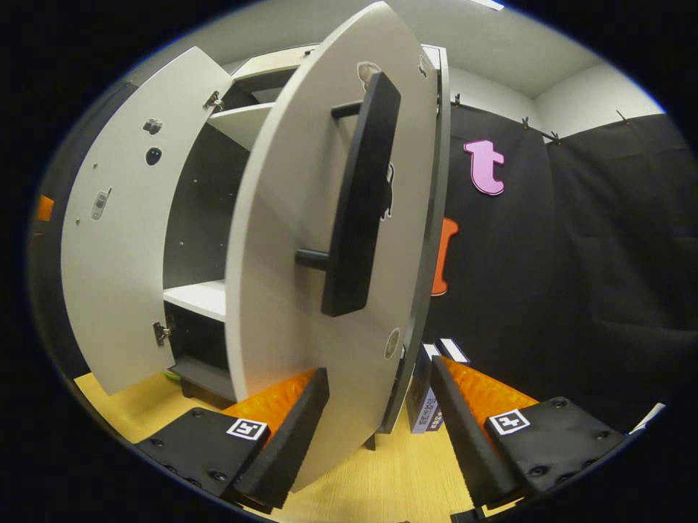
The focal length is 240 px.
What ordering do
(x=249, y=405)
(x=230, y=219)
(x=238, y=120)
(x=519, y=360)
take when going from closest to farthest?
(x=249, y=405) → (x=238, y=120) → (x=230, y=219) → (x=519, y=360)

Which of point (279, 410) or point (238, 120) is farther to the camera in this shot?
point (238, 120)

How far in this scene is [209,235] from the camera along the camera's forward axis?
487 millimetres

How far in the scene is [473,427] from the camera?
0.058 metres

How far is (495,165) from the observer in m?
0.698

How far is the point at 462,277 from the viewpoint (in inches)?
27.92

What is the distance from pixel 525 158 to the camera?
0.675 m

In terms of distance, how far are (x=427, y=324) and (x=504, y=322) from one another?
306 mm

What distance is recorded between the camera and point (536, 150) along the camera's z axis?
66.3cm

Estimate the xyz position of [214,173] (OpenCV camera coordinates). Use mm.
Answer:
(-325, -238, 450)

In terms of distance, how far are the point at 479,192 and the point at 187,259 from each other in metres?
0.910

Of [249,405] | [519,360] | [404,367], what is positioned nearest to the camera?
[249,405]

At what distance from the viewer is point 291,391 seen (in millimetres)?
107

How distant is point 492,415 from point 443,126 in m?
0.389

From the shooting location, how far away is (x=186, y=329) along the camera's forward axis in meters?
0.421

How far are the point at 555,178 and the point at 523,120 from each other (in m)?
0.384

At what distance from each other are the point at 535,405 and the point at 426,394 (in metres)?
0.420

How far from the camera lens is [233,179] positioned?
0.531 meters

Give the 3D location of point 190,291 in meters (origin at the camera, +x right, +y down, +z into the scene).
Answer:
(-0.325, 0.066, 0.390)

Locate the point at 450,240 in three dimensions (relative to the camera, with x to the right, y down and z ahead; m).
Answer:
(0.336, -0.080, 0.717)

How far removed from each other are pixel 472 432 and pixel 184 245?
539mm

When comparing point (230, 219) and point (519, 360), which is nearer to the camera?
point (230, 219)

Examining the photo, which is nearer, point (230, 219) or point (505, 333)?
point (230, 219)
